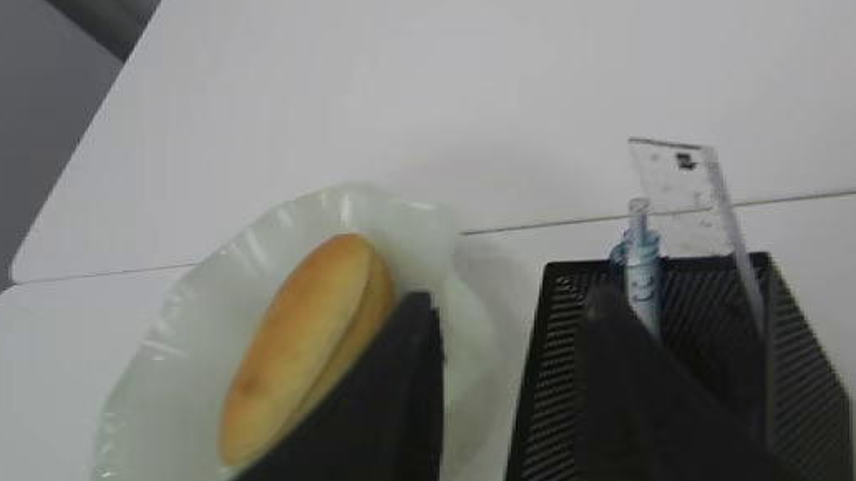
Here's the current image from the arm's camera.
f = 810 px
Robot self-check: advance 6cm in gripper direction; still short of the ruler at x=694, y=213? yes
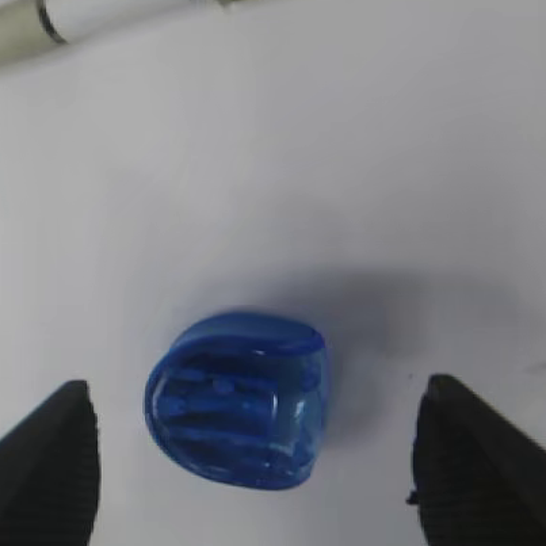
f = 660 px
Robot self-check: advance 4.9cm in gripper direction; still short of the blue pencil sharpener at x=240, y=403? no
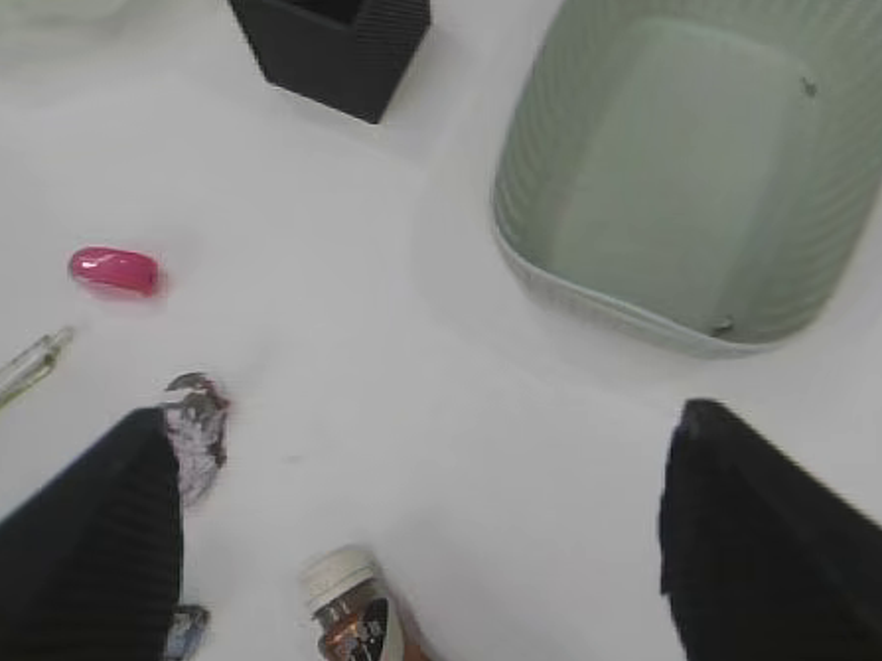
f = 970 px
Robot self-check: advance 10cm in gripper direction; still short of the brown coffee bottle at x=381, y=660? yes
